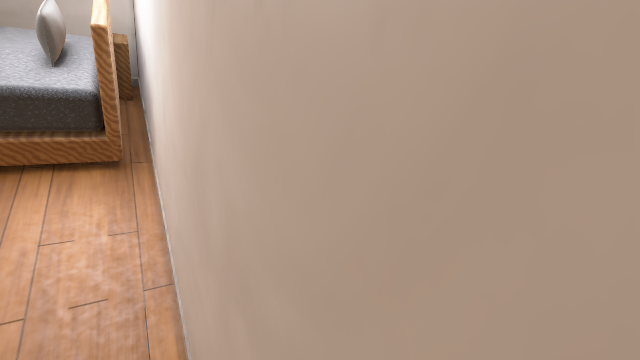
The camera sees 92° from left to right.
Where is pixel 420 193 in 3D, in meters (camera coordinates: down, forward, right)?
(0.007, 0.157, 0.051)

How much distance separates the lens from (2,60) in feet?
5.585

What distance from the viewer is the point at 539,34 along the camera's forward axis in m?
0.107

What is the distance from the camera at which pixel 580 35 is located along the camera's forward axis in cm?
9.7

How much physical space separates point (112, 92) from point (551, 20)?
2028 millimetres

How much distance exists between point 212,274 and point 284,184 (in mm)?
445

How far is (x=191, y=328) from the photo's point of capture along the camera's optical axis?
1.050 meters

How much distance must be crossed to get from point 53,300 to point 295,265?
1459 mm

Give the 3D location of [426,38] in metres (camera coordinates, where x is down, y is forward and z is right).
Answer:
(-0.067, 0.146, 0.051)

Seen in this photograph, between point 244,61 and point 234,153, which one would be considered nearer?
point 244,61

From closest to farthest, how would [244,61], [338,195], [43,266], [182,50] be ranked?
[338,195] → [244,61] → [182,50] → [43,266]

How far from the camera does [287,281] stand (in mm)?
313

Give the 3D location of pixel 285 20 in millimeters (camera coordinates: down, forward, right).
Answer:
(-139, 268, -30)

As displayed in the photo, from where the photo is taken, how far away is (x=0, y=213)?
4.855 feet

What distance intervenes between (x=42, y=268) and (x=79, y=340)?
0.408 meters

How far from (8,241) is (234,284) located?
60.58 inches

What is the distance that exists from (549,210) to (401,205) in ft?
0.232

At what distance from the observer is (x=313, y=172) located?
0.249 m

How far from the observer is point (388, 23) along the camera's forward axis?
6.54 inches

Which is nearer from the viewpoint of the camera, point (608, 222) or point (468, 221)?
point (608, 222)

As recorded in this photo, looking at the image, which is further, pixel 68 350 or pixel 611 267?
pixel 68 350

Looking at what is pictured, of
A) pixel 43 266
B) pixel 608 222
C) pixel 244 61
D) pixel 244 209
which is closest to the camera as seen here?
pixel 608 222

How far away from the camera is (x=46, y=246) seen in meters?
1.406
